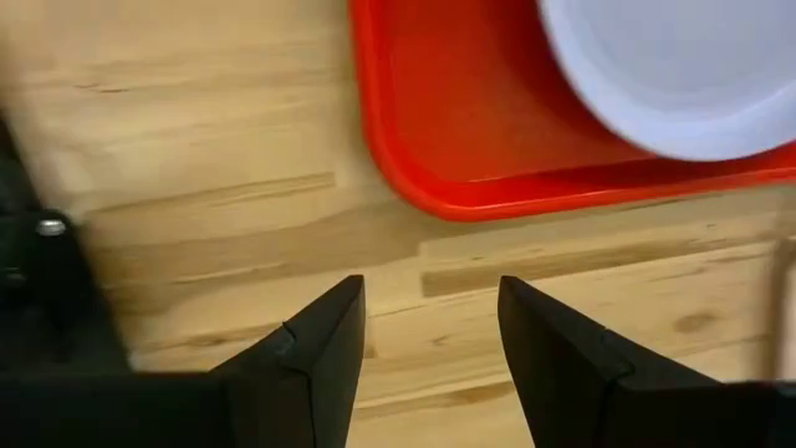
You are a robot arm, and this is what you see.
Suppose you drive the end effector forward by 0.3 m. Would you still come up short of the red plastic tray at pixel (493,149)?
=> No
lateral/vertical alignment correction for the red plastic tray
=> 0.050 m to the right and 0.013 m up.
